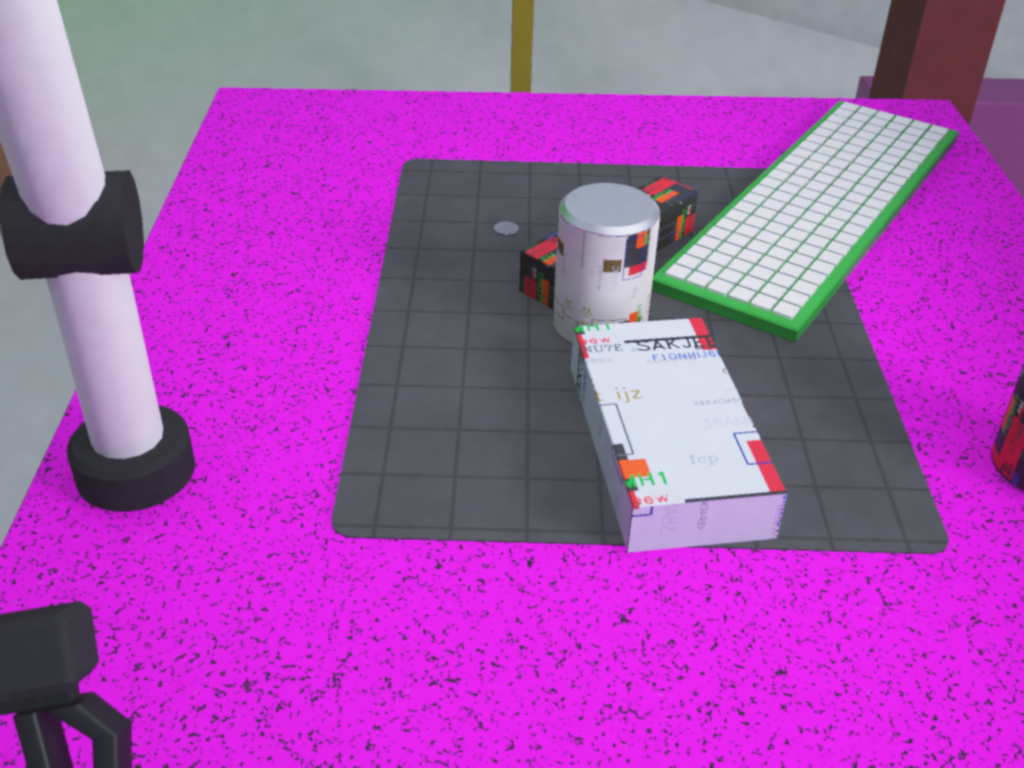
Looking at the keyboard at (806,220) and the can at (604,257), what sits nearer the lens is the can.
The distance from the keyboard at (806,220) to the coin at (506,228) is 0.27 m.
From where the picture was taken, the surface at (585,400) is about 0.80 m away.
